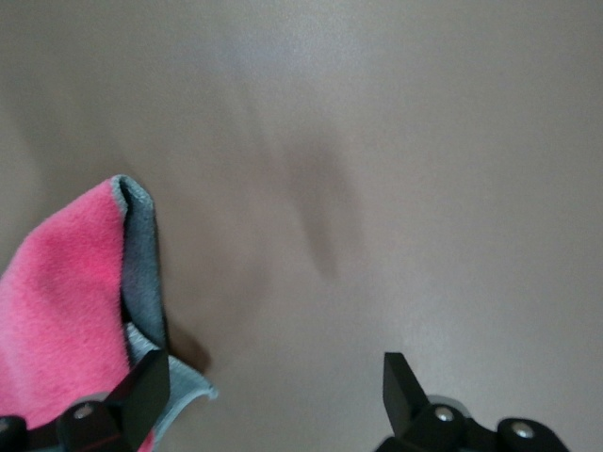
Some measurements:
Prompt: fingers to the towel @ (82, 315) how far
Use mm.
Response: approx. 96 millimeters

